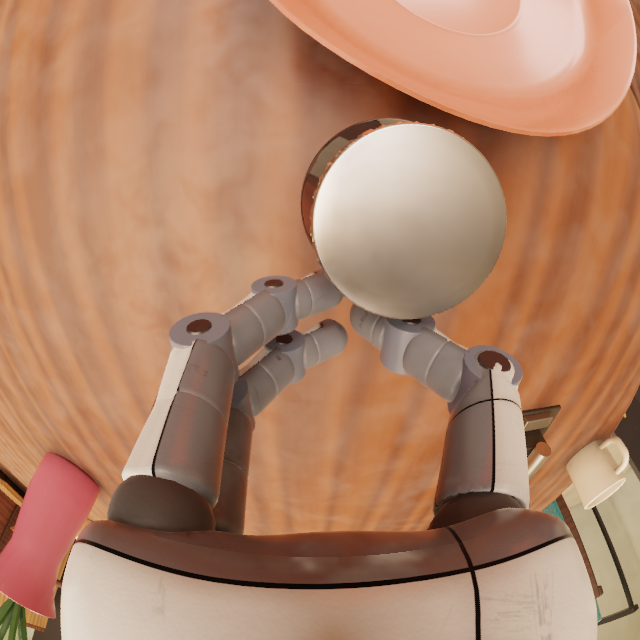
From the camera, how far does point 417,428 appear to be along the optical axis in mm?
256

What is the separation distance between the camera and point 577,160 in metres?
0.132

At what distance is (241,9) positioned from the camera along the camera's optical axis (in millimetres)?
98

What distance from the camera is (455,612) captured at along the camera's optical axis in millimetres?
18

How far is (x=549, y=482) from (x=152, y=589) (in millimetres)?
589

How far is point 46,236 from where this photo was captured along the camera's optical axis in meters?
0.162

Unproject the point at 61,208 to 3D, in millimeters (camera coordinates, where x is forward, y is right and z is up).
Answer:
(152, -188, 81)

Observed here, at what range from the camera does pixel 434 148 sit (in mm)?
66

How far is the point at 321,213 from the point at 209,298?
13.6 cm

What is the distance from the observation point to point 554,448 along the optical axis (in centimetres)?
29.9

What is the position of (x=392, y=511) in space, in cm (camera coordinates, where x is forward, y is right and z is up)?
(35.6, 10.2, -26.8)

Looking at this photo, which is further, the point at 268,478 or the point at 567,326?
the point at 268,478

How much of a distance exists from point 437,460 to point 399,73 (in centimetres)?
33.6

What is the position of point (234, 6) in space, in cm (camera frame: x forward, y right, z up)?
(9.6, -4.7, 17.2)

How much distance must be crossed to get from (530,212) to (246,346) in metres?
0.190

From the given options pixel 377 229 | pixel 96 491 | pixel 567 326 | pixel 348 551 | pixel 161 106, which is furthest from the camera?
pixel 96 491

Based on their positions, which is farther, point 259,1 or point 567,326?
point 567,326

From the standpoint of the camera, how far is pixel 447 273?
0.278 ft

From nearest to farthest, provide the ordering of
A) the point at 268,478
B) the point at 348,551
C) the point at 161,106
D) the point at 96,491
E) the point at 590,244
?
the point at 348,551 → the point at 161,106 → the point at 590,244 → the point at 268,478 → the point at 96,491

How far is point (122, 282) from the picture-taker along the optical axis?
0.184 m

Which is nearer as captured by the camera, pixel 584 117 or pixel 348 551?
pixel 348 551

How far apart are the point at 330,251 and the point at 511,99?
0.450ft

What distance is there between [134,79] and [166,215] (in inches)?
3.66
